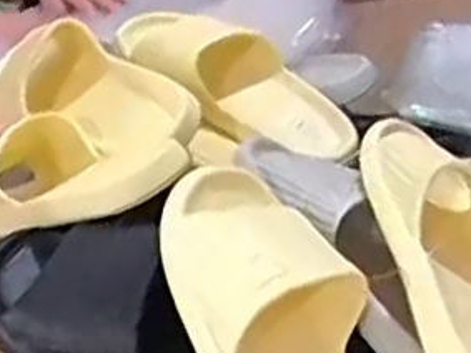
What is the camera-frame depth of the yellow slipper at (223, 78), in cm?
88.8
